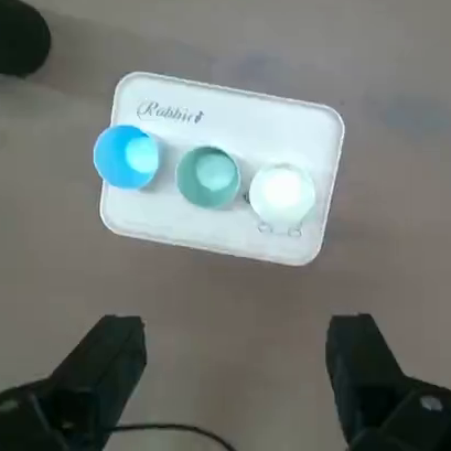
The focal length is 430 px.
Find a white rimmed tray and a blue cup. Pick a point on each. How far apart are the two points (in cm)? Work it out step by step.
White rimmed tray: pixel (261, 130), depth ≈ 57.4 cm
Blue cup: pixel (127, 159), depth ≈ 52.2 cm
Difference across the image ≈ 17.0 cm
Depth difference = 57.4 - 52.2 = 5.2 cm
Distance = √(difference across the image² + depth difference²) = √(17.0² + 5.2²) = 17.8 cm
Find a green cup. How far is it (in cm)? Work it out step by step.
Pixel: (208, 178)
Opposite edges: (176, 177), (240, 177)
Size in the image = 240 - 176 = 64 px
Physical size ≈ 8.1 cm
Depth = focal length · physical size / size in the image = 430 · 8.1 / 64 = 54.4 cm
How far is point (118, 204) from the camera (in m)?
0.586
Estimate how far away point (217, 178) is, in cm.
56.1
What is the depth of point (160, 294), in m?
0.607
